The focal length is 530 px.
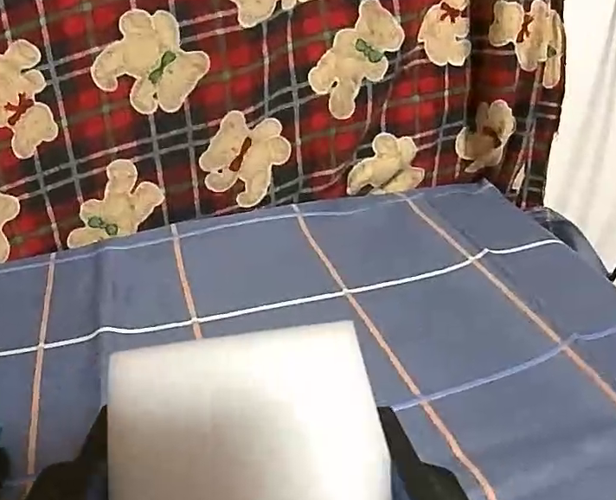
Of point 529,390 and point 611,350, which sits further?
point 611,350

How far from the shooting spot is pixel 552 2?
35.9cm

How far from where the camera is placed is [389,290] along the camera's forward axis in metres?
0.31

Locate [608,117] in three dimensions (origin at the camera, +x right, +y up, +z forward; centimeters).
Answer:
(32.1, 14.2, 48.6)

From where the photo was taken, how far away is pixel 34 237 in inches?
13.66

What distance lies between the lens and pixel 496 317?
11.29 inches

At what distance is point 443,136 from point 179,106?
216mm

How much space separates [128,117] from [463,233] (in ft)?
0.80

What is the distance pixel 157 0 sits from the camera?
30.0cm

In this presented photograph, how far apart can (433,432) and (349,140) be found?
241mm

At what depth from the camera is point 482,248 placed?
0.35 meters

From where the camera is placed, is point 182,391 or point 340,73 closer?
point 182,391

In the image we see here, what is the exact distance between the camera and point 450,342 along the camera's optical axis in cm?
27.1

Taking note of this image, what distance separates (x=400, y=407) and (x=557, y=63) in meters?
0.32

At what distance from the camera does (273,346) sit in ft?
0.34

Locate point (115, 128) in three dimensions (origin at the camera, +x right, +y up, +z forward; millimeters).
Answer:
(-127, 83, 333)

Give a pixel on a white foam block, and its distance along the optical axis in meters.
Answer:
(247, 465), 0.089 meters

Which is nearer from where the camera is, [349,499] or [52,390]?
[349,499]
